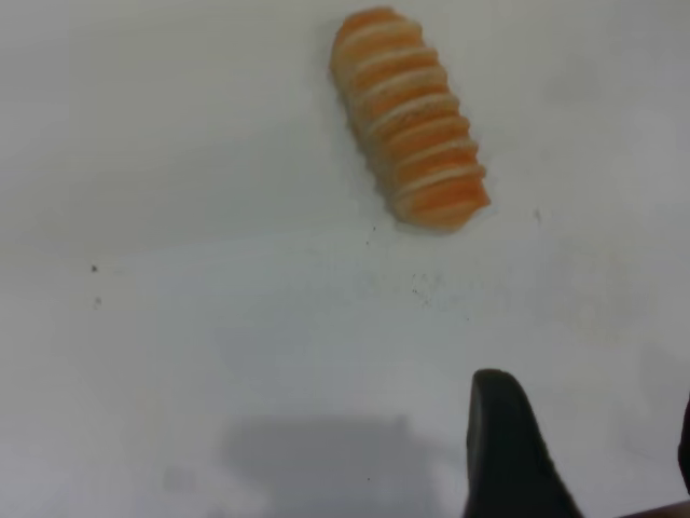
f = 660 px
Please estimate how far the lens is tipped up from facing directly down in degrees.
15 deg
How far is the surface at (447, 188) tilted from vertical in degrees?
73 deg
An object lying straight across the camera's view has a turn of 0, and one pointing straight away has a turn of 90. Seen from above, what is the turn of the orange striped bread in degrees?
69 deg
